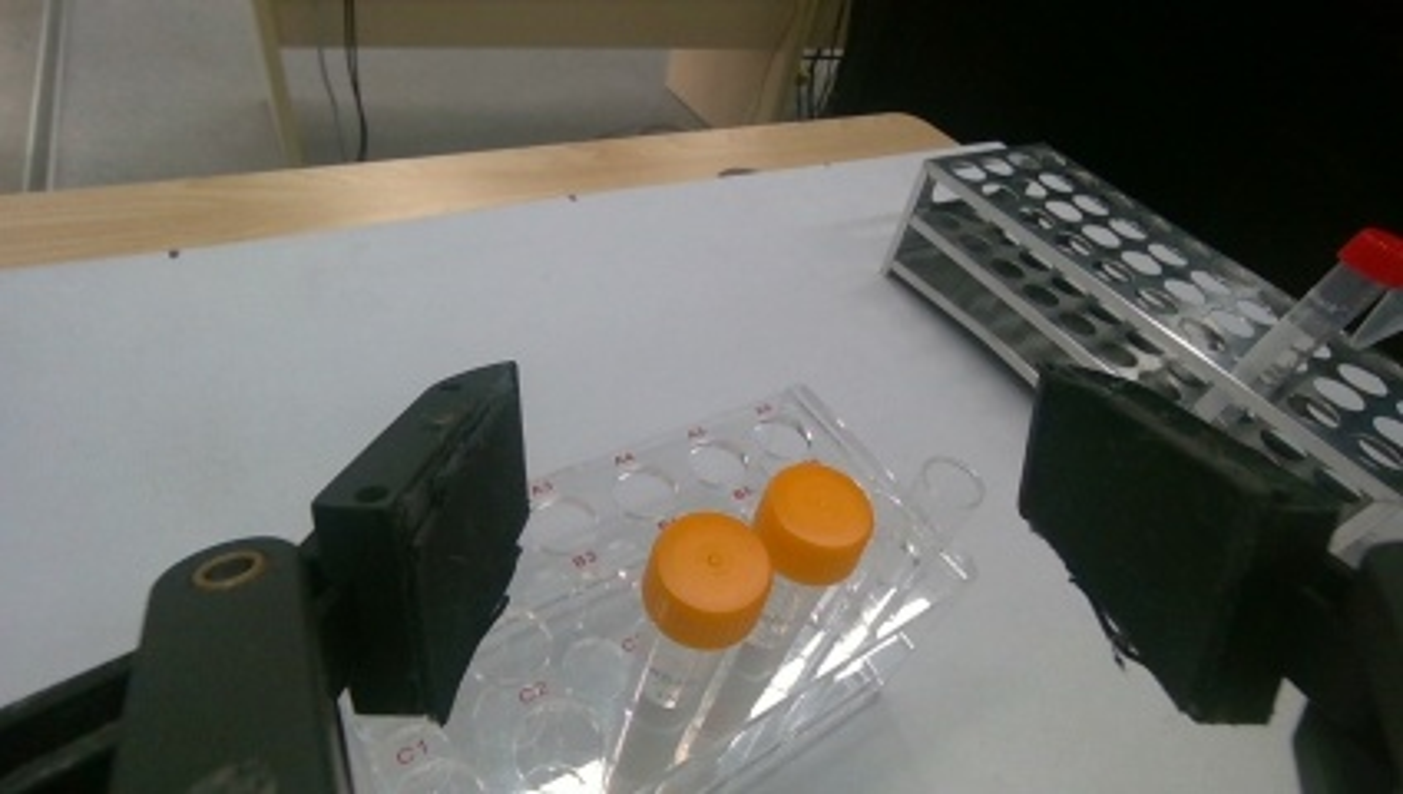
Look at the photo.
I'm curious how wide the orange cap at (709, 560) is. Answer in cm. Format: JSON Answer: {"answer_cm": 2}
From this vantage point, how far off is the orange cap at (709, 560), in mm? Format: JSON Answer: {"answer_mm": 118}
